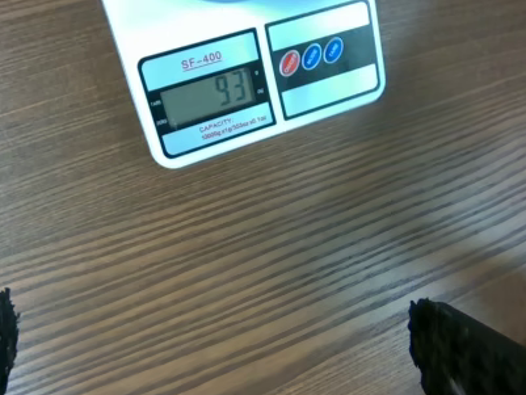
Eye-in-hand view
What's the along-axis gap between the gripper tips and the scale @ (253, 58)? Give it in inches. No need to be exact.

Close to 7 inches.

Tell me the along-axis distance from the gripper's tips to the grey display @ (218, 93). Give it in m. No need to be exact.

About 0.16 metres, forward only.

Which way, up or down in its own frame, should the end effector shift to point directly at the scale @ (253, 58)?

It's up in the gripper's frame.

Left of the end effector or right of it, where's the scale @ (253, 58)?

Pretty sure it's right.

